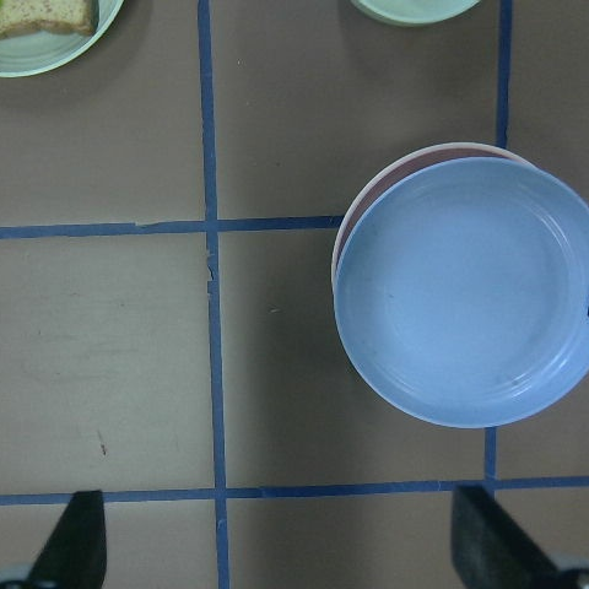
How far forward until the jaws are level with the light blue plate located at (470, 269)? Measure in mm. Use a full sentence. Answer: Looking down the gripper's axis, the fingertips are behind the light blue plate located at (470, 269) by 320 millimetres.
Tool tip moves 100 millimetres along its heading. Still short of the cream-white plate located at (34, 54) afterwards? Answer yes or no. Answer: yes
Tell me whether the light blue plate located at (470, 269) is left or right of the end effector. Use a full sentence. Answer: Measured against the claw, the light blue plate located at (470, 269) lies right.
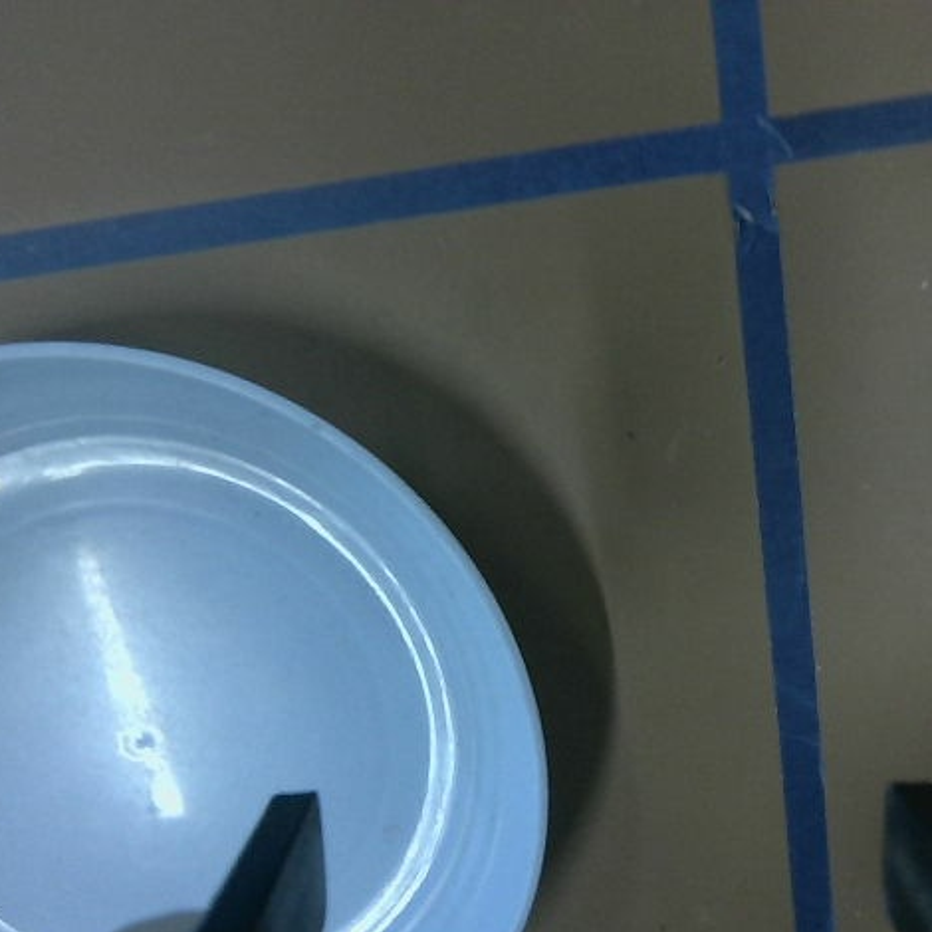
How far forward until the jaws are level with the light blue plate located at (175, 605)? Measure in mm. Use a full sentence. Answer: Looking down the gripper's axis, the fingertips are behind the light blue plate located at (175, 605) by 56 millimetres.
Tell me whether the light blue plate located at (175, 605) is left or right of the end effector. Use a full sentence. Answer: Measured against the claw, the light blue plate located at (175, 605) lies left.
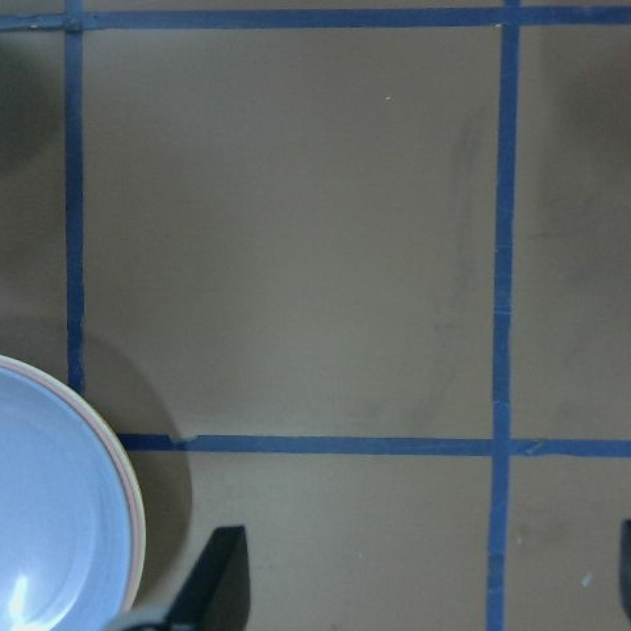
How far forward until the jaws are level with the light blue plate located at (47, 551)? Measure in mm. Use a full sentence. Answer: Looking down the gripper's axis, the fingertips are behind the light blue plate located at (47, 551) by 174 millimetres.
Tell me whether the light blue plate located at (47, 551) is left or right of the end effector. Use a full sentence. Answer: Measured against the claw, the light blue plate located at (47, 551) lies left.
